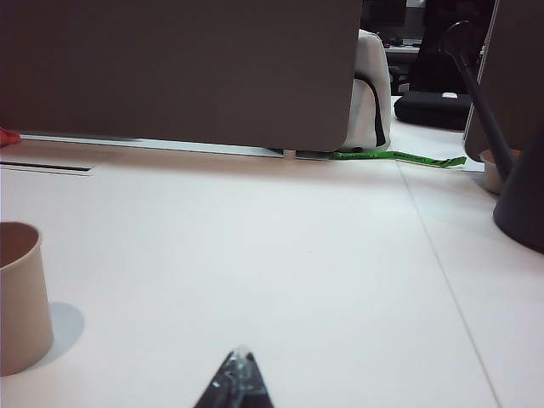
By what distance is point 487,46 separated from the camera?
1.982ft

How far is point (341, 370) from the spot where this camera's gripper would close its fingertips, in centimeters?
22.5

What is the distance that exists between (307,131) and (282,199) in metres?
0.182

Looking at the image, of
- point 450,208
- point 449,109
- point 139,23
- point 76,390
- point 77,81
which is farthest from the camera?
point 449,109

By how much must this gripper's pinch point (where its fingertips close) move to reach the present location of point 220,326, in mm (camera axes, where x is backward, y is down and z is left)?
(-235, 69, 39)

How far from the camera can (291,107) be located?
67.4cm

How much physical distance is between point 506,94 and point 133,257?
60.5cm

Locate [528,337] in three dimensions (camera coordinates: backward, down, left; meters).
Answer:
(-0.332, 0.116, -0.216)

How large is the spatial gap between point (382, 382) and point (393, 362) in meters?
0.022

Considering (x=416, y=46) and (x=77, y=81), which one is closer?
(x=77, y=81)

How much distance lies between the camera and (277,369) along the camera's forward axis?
0.961 ft

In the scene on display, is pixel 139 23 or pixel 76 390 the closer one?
pixel 76 390

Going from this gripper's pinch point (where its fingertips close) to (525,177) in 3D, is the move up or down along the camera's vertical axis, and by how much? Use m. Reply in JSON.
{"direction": "up", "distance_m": 0.068}

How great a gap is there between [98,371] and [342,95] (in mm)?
536

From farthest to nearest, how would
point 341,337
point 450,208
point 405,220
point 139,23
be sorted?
point 139,23, point 450,208, point 405,220, point 341,337

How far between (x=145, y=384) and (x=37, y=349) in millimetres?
88

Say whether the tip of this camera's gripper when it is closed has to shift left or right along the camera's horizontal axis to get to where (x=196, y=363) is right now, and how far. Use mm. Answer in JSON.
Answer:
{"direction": "left", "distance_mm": 52}

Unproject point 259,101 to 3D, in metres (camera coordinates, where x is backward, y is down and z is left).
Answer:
(-0.677, -0.177, 0.030)

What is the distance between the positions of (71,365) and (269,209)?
0.304 metres

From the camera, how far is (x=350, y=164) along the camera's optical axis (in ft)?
2.326

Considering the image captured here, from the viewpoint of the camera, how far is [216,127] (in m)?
0.707

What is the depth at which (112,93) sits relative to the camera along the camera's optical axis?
705 mm

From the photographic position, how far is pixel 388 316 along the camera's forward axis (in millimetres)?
349

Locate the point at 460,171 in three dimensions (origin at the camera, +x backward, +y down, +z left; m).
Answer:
(-0.692, -0.056, -0.327)

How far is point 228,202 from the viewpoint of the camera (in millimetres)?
549

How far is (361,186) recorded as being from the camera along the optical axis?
2.022 ft

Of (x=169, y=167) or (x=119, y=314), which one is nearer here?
(x=119, y=314)
